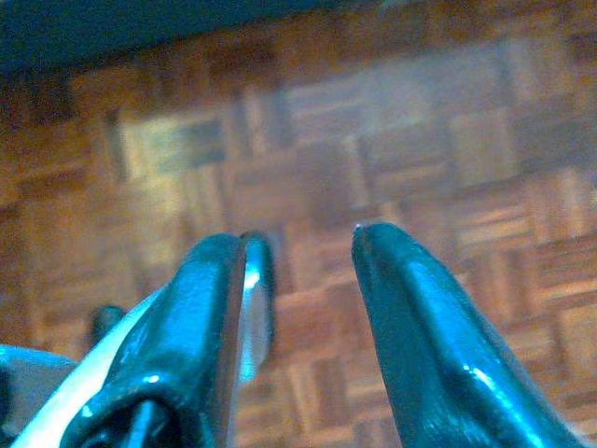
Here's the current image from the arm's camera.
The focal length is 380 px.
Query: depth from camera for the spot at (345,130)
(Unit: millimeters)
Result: Around 666 mm.
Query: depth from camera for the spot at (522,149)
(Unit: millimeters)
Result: Around 670 mm.
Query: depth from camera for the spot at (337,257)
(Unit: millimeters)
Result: Around 668 mm.
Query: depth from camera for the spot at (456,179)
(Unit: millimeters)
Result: Around 671 mm.
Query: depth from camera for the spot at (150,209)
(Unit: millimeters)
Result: Around 672 mm.
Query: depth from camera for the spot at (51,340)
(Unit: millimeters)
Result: Around 683 mm.
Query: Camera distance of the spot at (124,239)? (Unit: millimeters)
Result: Depth: 674 mm.
